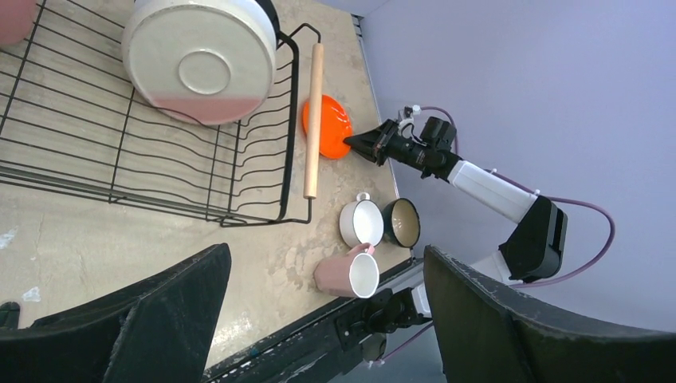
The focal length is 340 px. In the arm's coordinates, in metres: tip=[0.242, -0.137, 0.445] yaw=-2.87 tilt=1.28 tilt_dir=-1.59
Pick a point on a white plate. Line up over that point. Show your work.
White plate: pixel (198, 43)
Going straight down, the gripper lands at: (102, 286)
Error right in the image ≈ 0.022 m
Error up in the image ≈ 0.310 m
Image right, in the arm's axes = (cos(yaw), sin(yaw)) = (cos(-2.87), sin(-2.87)) = (-0.963, -0.268)
Image up, in the arm's axes = (-sin(yaw), cos(yaw)) = (0.268, -0.963)
Move = error right × image right + error up × image up = 0.022 × (-0.963, -0.268) + 0.310 × (0.268, -0.963) = (0.062, -0.304) m
Target = tip + move = (0.242, -0.137) + (0.062, -0.304) = (0.304, -0.441) m
Length of the move = √(0.062² + (-0.304)²) = 0.310 m
Lined up before moving (within 0.02 m)? 0.310 ≥ 0.02, so no
